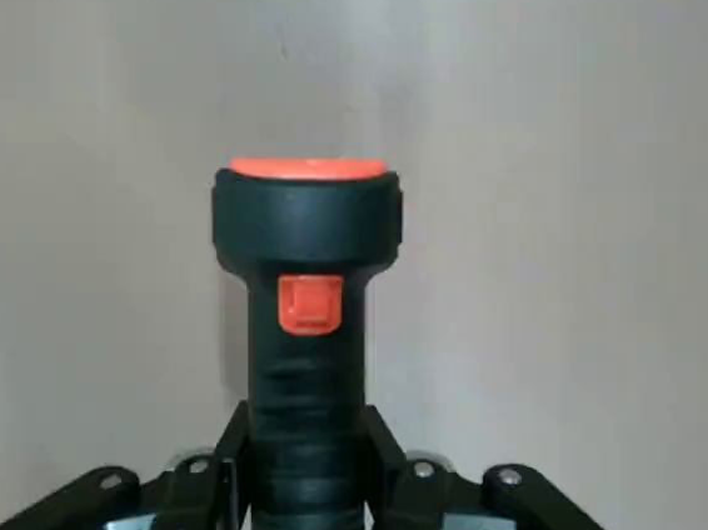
Between the scanner at [308, 250] and the spot at pixel [425, 148], the one that comes first in depth is the scanner at [308, 250].
Between the spot at pixel [656, 509] and the spot at pixel [200, 5], the one that comes first in depth is the spot at pixel [200, 5].
Between the spot at pixel [223, 178] and the spot at pixel [527, 41], the one that comes first in depth is the spot at pixel [223, 178].
The estimated depth of the spot at pixel [593, 128] from the camera is 230mm.
The spot at pixel [149, 180] lies at roughly 235mm from the camera.
